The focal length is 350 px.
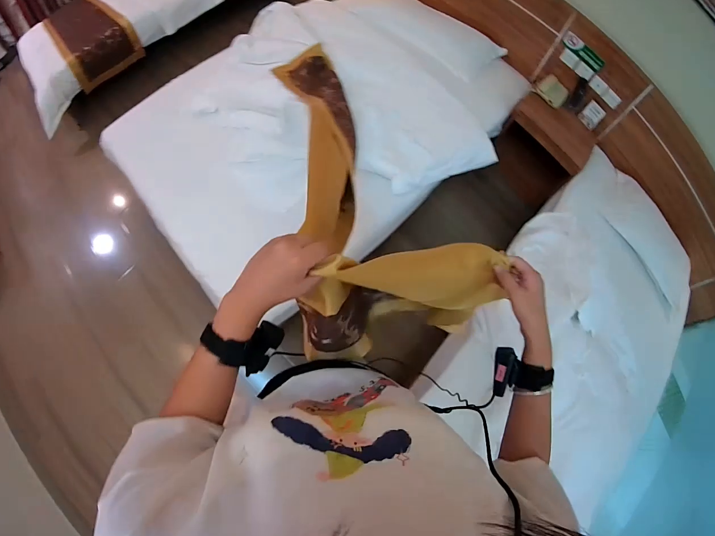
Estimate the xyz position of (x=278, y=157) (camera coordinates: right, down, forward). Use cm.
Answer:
(-27.2, -39.7, 117.7)

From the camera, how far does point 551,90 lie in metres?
1.41

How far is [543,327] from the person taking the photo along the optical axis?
450 mm

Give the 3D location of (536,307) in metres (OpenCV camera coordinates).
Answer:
(0.257, 0.053, 0.447)

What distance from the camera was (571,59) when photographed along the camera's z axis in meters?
1.25

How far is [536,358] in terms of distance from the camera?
1.402 ft

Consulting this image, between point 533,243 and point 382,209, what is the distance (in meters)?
0.62

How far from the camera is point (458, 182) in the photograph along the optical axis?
153.4cm

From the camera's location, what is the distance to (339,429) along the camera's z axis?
29.3 centimetres

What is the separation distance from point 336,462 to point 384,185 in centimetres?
104.9

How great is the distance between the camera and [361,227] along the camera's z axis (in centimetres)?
120.5

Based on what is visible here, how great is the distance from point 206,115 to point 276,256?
1108 mm

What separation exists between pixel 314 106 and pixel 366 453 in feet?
2.86

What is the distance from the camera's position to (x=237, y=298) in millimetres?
369

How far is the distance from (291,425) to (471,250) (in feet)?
1.10

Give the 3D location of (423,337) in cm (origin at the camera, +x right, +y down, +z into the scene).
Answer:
(28.2, 28.7, 142.9)

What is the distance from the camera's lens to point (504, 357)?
1.504 feet

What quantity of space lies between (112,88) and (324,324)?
1.82m
